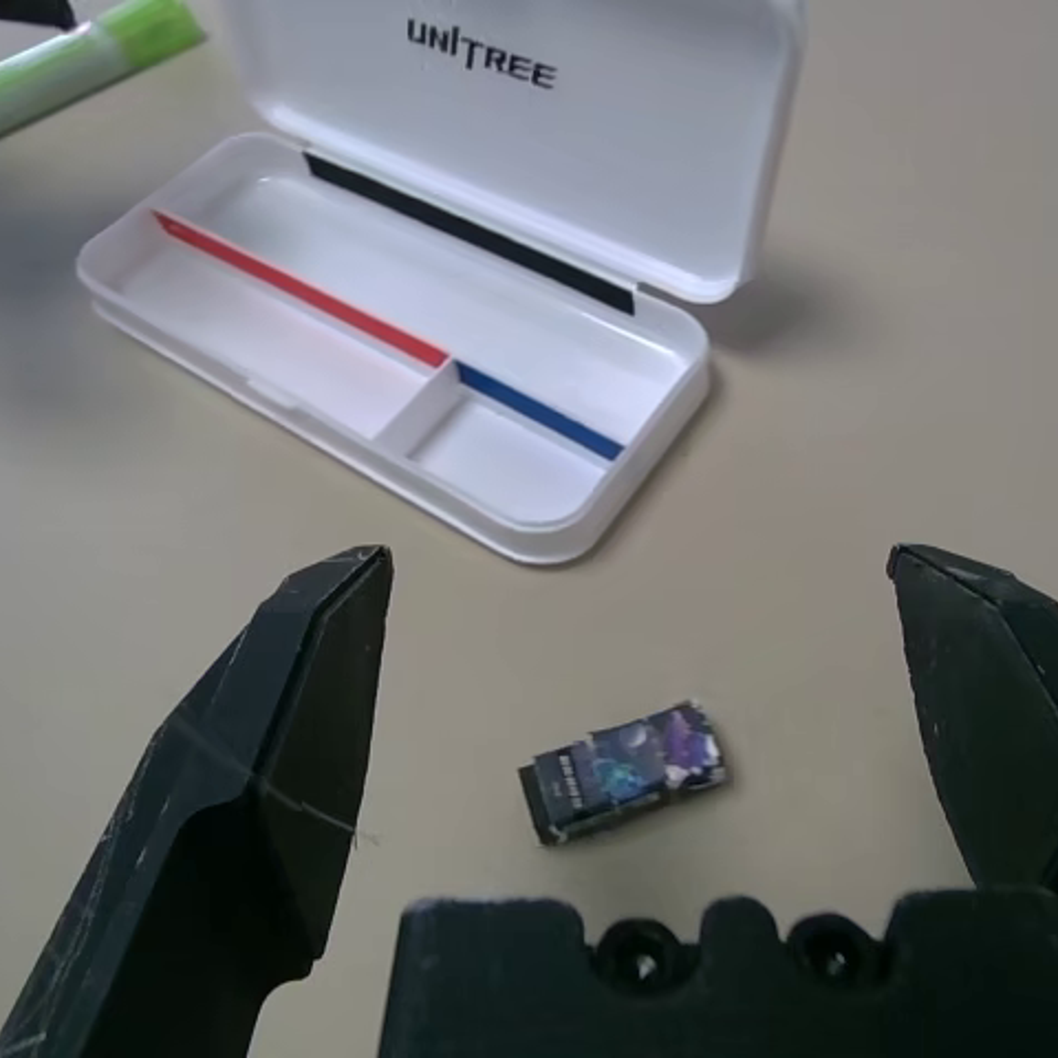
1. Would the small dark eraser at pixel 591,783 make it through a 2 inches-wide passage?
yes
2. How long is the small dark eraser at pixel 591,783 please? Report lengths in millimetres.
42 millimetres
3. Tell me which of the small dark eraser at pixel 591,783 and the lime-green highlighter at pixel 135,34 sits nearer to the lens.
the small dark eraser
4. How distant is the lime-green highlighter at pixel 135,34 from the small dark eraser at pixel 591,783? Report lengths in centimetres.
36.6 centimetres
